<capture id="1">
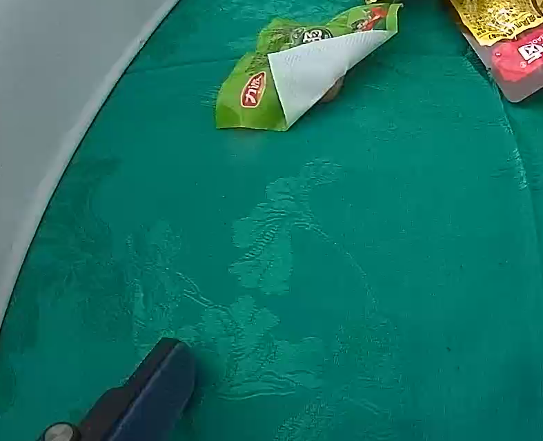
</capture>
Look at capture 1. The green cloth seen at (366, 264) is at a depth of 13 cm.
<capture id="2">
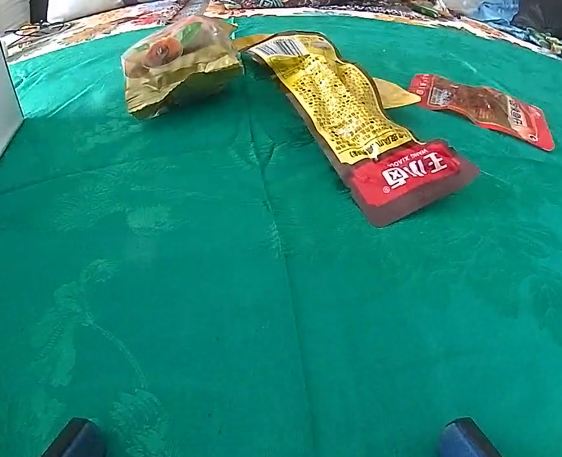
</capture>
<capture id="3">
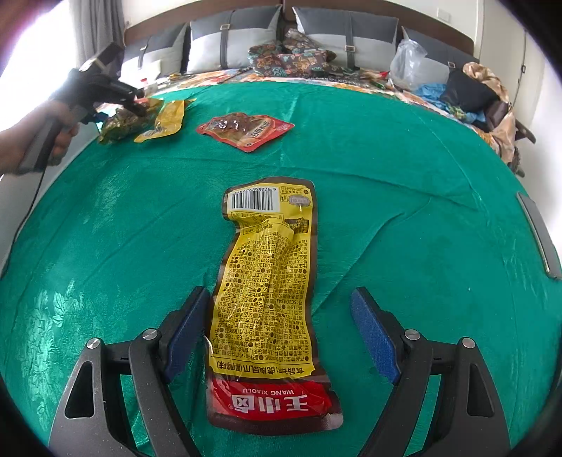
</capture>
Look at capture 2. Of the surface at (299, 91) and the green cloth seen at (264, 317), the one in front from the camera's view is the green cloth seen at (264, 317).
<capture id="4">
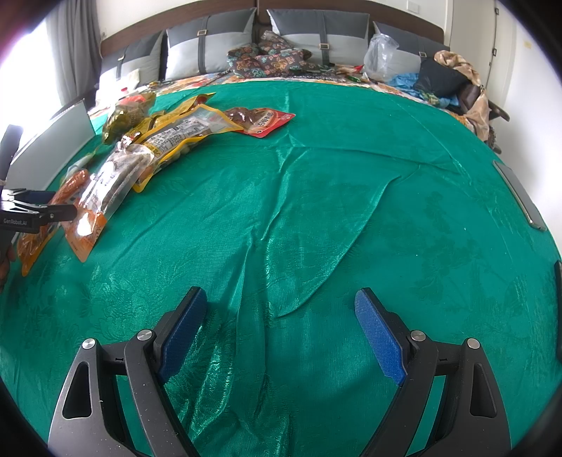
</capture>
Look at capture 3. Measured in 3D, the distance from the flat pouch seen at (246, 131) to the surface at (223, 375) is 24 cm.
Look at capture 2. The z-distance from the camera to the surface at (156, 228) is 17 cm.
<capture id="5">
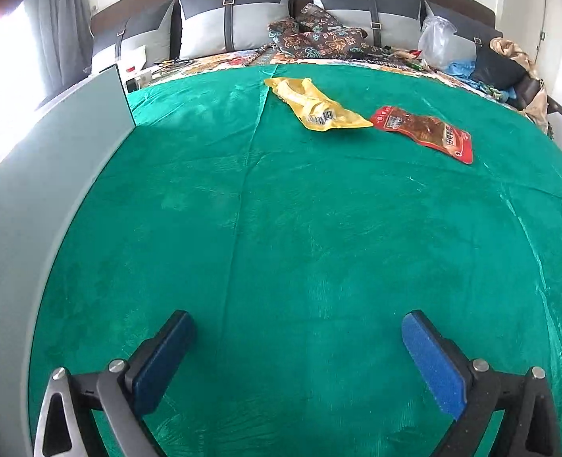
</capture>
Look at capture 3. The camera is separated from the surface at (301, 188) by 16 cm.
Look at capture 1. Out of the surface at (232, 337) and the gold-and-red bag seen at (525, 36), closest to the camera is the surface at (232, 337).
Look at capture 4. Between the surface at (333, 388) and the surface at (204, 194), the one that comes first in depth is the surface at (333, 388).
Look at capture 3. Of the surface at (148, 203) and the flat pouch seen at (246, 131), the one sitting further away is the flat pouch seen at (246, 131).
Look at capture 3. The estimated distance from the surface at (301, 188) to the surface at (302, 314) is 9 cm.
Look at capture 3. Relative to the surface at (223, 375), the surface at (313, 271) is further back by 5 cm.
